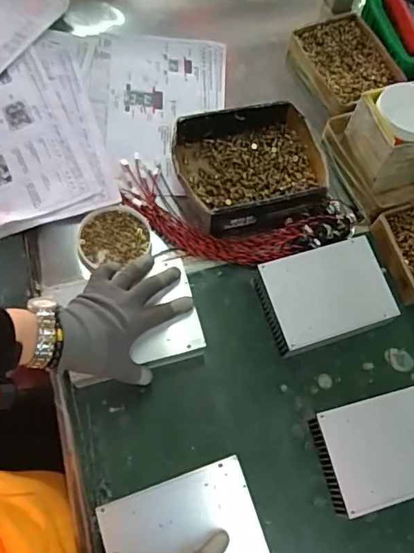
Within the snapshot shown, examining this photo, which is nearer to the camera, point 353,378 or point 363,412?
point 363,412

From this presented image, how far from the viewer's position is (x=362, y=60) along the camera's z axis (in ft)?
2.718

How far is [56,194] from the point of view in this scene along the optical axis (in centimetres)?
72.9

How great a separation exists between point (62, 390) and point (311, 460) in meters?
0.318

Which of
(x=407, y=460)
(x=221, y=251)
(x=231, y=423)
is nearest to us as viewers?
(x=407, y=460)

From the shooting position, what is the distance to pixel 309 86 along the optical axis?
2.693 ft

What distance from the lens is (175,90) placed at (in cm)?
83.7

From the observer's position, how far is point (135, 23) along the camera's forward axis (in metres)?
0.910

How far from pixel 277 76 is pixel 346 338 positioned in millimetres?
482

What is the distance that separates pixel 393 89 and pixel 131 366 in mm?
523

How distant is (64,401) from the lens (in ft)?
1.984

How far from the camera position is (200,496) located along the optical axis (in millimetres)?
530

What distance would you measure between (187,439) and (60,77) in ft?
1.964

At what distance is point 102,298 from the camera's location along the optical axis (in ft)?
1.885

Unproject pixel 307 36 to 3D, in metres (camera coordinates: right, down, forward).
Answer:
(0.174, -0.403, 0.836)

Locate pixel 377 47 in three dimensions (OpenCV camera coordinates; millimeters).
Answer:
(293, -386, 829)

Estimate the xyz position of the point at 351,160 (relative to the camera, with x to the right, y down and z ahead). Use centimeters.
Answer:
(22.5, -17.7, 74.7)

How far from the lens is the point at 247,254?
0.686 m

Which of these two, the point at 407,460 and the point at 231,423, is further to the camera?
the point at 231,423

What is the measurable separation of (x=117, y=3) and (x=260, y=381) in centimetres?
75.3

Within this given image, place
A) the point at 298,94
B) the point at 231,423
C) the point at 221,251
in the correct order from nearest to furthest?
the point at 231,423, the point at 221,251, the point at 298,94

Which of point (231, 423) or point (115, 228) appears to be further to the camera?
point (115, 228)

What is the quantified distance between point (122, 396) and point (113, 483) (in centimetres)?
10.2
